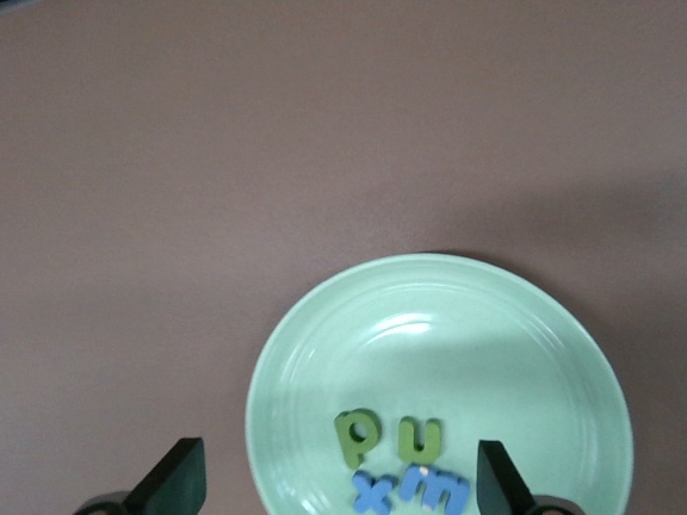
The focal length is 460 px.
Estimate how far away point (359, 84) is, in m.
0.257
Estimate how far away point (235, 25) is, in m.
0.271
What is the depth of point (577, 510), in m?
0.109
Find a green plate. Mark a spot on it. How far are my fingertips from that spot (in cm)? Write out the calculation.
Where the fingertips would meet: at (340, 465), depth ~ 16.4 cm
Green plate: at (508, 346), depth ~ 24.4 cm
Forward = object depth - fingertip depth = 24.4 - 16.4 = 8.0 cm
Right of the fingertips ~ 8.4 cm
Down from the fingertips ~ -3.3 cm
Straight-line distance = sqrt(forward**2 + right**2 + down**2) = sqrt(8.0**2 + 8.4**2 + (-3.3)**2) = 12.1 cm
